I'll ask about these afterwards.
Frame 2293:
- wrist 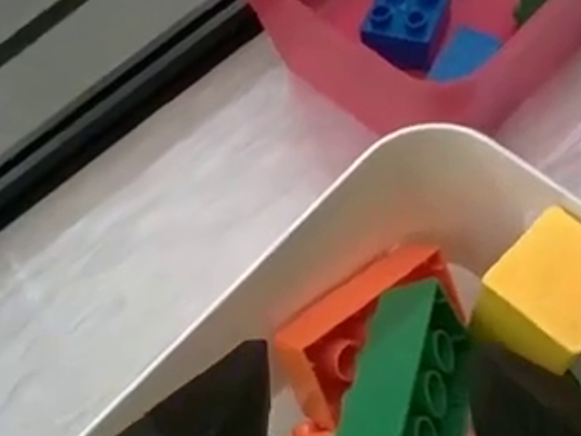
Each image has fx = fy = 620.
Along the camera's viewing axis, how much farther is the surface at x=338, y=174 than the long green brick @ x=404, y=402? 5.0 inches
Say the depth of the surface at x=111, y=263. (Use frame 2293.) 11.0 inches
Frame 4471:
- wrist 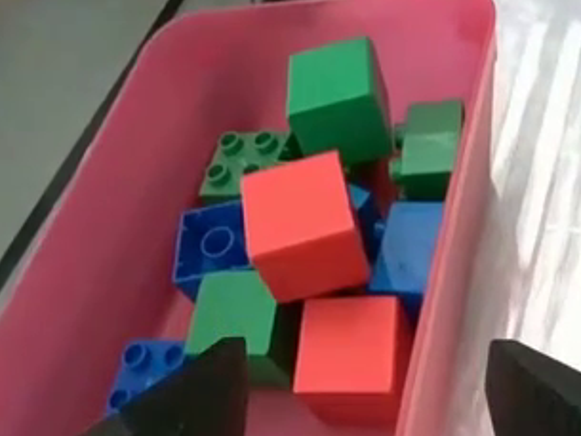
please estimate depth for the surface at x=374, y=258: 7.9 inches
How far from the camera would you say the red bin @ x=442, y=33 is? 8.2 inches
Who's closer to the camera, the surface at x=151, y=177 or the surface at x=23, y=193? The surface at x=151, y=177
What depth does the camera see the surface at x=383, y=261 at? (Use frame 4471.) 7.5 inches
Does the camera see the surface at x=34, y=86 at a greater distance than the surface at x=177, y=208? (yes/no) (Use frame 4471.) Yes
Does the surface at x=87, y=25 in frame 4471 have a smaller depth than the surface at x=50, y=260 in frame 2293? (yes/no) No
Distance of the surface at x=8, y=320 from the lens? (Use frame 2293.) 10.9 inches
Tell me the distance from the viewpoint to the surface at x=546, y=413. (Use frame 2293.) 2.9 inches
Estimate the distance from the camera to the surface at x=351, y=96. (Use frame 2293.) 10.5 inches
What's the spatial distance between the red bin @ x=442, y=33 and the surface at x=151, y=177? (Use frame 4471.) 4.6 inches
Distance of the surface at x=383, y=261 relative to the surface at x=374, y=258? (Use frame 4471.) 0.4 inches
